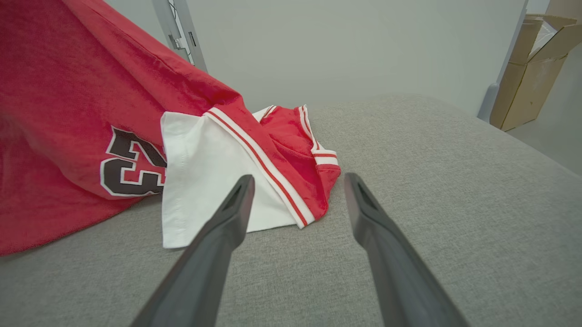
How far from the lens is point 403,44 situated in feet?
2.143

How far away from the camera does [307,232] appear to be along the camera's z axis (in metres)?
0.196

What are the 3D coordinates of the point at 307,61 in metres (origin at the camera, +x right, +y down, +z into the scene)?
(0.049, -0.294, 0.647)

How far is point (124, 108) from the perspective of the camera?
215mm

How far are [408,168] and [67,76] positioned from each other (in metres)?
0.344

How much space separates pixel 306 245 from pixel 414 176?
0.141 meters

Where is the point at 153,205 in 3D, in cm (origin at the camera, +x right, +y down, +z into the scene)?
(-14.6, 4.5, 23.7)

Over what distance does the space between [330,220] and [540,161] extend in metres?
0.266

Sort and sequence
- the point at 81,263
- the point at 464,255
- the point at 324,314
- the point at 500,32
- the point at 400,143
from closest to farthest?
1. the point at 324,314
2. the point at 464,255
3. the point at 81,263
4. the point at 400,143
5. the point at 500,32

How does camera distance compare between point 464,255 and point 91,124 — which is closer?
point 464,255

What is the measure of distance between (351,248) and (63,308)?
9.06 inches

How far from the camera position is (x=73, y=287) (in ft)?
0.571

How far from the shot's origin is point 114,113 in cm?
21.3

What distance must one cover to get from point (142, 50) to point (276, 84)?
1.649 feet

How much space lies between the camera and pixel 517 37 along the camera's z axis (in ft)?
2.225

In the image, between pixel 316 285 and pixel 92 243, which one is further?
pixel 92 243

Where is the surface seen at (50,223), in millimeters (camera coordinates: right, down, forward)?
(-230, 59, 204)

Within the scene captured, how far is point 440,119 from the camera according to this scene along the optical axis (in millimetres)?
342

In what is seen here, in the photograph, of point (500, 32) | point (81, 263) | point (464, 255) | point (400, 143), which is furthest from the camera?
point (500, 32)

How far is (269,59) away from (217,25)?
15.6 cm

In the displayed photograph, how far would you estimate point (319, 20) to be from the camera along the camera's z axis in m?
0.592

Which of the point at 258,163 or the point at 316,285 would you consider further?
the point at 258,163

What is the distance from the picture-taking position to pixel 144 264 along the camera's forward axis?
0.185 m
